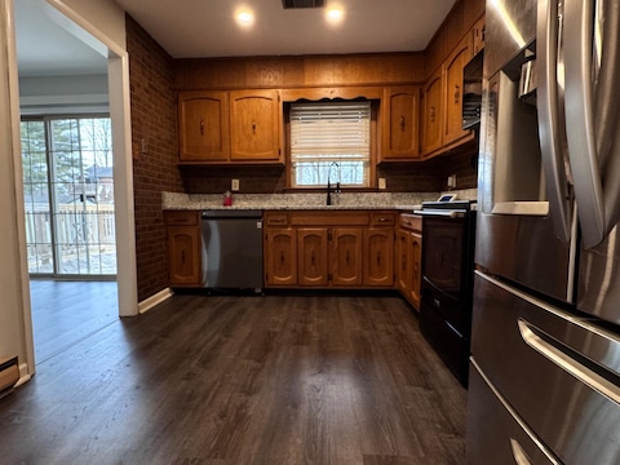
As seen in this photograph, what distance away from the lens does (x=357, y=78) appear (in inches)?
138

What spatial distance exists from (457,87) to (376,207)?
1209 millimetres

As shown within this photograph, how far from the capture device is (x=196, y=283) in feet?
11.3

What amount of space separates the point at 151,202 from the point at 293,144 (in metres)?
1.64

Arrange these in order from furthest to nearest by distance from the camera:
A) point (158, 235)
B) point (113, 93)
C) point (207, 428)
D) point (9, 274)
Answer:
point (158, 235)
point (113, 93)
point (9, 274)
point (207, 428)

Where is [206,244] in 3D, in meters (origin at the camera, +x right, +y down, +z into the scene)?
(-1.04, 0.12, 3.42)

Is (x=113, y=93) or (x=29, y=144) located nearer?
(x=113, y=93)

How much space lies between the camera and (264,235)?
3400mm

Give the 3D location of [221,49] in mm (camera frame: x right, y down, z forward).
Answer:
(-868, -1791, 3366)

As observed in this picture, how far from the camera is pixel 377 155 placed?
374 centimetres

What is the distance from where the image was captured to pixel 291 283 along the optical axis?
3.42 m

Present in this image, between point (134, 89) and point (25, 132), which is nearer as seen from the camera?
point (134, 89)

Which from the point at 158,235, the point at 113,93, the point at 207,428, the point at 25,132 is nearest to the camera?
the point at 207,428

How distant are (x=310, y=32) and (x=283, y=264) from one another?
213cm

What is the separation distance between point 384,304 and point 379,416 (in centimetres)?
175

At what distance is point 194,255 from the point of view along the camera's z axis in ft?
11.2

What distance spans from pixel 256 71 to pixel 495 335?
3.42m

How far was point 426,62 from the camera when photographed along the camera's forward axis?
3.39m

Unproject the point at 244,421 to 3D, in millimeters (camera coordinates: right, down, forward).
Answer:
(-273, 791, 1437)

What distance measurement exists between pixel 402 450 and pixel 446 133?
2.33 m

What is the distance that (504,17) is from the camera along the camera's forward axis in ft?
2.82

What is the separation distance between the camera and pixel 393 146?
3.56 m
